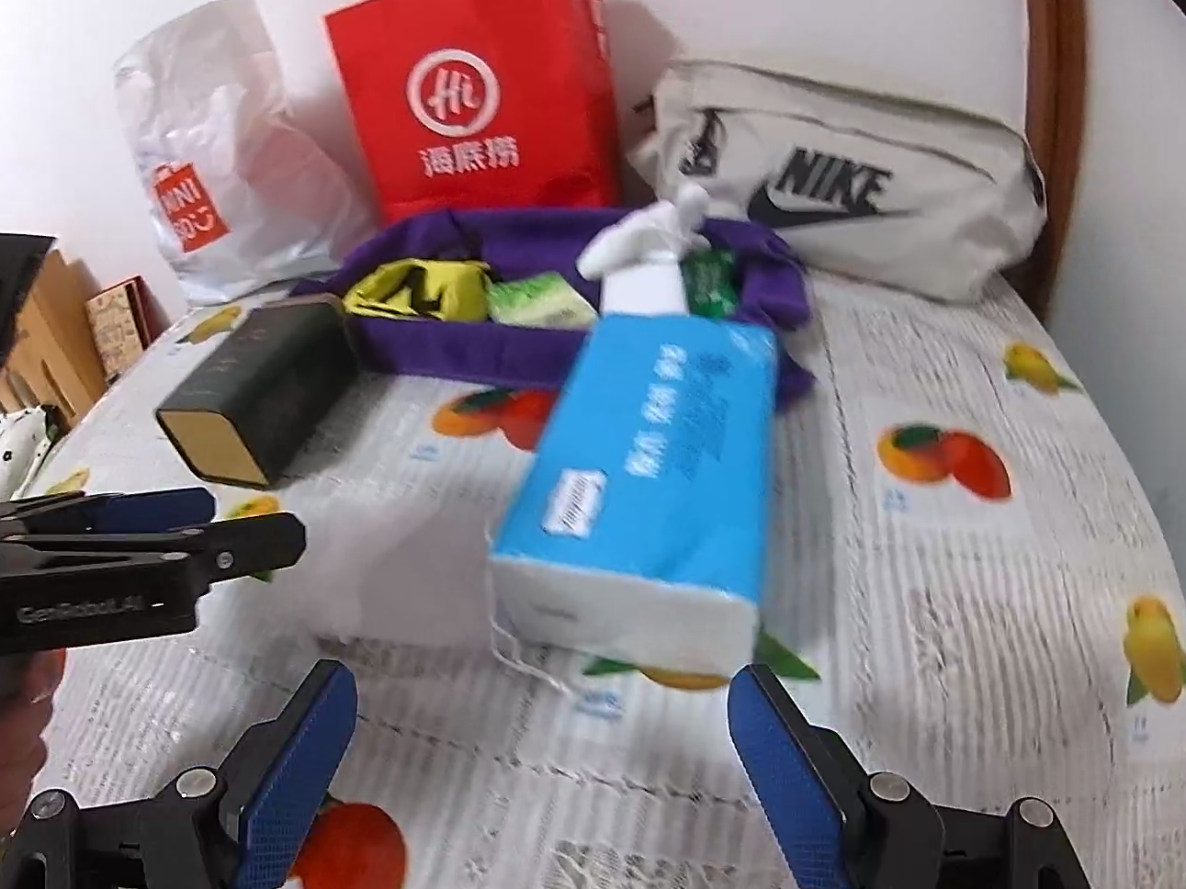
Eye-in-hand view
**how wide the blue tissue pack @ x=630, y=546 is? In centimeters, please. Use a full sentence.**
The span of the blue tissue pack @ x=630, y=546 from edge to edge is 8.1 cm.

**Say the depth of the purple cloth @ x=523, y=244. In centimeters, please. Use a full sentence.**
From the lens, the purple cloth @ x=523, y=244 is about 46.1 cm away.

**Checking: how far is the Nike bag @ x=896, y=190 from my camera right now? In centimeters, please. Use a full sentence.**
From the lens, the Nike bag @ x=896, y=190 is about 31.4 cm away.

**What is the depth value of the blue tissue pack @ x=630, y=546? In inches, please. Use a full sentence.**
In this image, the depth of the blue tissue pack @ x=630, y=546 is roughly 6.7 in.

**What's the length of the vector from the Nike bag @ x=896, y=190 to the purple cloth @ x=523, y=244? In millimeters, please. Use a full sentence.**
In the real scene, the Nike bag @ x=896, y=190 and the purple cloth @ x=523, y=244 are separated by 321 mm, point to point.

